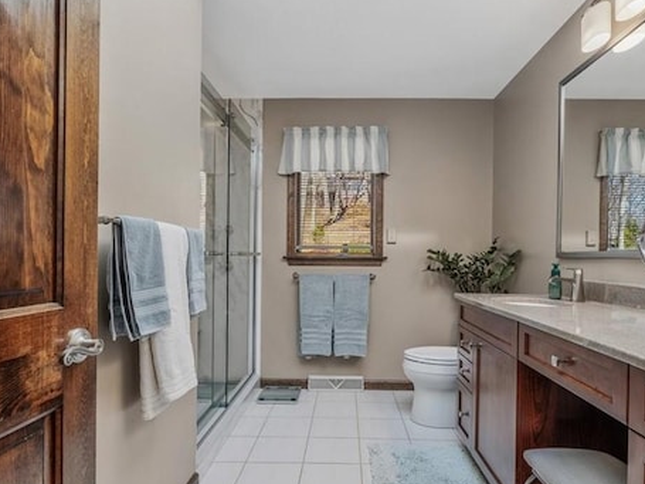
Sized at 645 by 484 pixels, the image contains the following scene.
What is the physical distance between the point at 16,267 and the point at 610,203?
83.8 inches

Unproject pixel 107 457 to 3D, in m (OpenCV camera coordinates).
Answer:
(-0.61, 0.62, 1.13)

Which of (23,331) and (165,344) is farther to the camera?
(165,344)

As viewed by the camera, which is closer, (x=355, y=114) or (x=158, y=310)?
(x=158, y=310)

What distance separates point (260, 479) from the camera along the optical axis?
188cm

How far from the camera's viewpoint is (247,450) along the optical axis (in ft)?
7.11

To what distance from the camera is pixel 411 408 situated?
2.73 meters

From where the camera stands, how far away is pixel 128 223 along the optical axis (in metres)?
1.12

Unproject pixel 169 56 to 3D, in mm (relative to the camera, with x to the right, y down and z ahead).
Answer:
(-561, -680, 1531)

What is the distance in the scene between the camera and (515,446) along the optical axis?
1.48 metres

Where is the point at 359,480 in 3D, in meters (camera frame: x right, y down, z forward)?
(0.18, 1.14, 1.85)

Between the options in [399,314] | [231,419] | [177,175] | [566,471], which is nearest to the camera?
[566,471]

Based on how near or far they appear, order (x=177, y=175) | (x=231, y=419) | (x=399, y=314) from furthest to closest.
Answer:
(x=399, y=314)
(x=231, y=419)
(x=177, y=175)

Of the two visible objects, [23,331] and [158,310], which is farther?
[158,310]

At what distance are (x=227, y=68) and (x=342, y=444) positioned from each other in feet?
8.06

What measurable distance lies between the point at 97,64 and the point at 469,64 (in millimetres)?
2322

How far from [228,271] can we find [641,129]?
2.40 metres

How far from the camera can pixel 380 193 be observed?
318 centimetres

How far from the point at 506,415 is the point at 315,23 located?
212cm

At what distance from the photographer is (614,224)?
1749 mm

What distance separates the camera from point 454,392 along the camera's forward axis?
2.42 meters

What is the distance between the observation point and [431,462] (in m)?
2.00

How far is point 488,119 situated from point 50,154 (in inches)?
122
